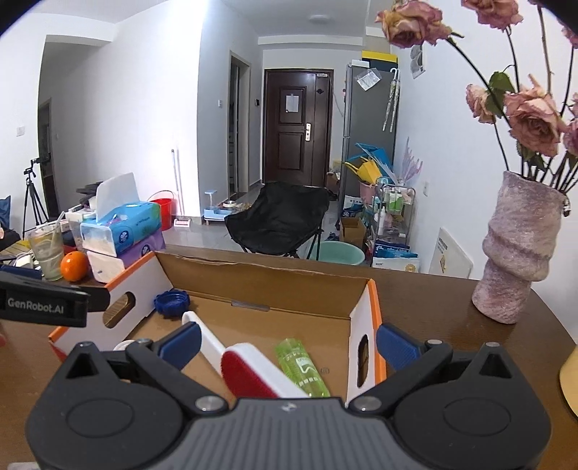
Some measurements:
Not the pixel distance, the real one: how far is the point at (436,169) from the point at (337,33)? ~336.5 centimeters.
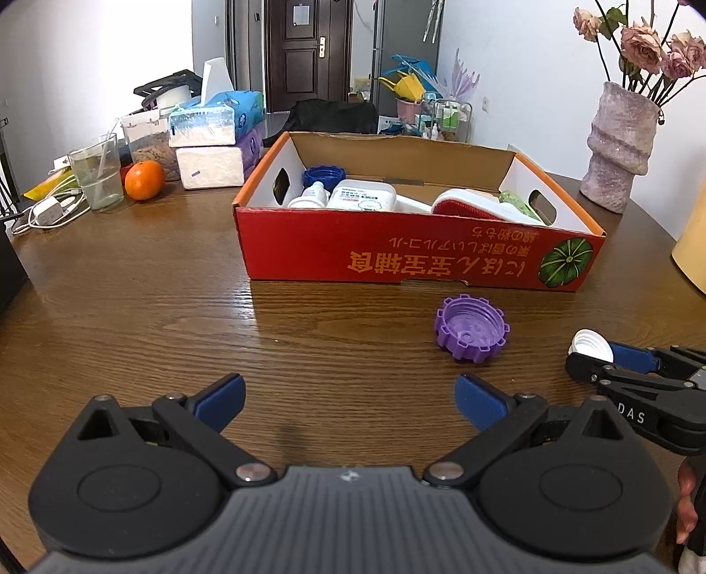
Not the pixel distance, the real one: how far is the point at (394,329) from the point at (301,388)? ~8.3 centimeters.
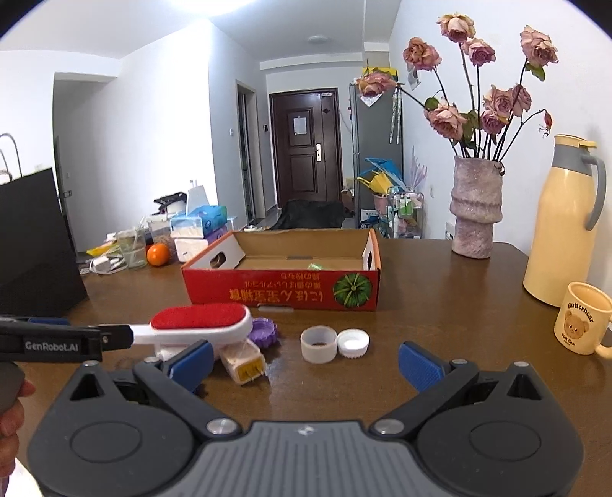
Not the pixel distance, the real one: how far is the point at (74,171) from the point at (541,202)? ~484.1 centimeters.
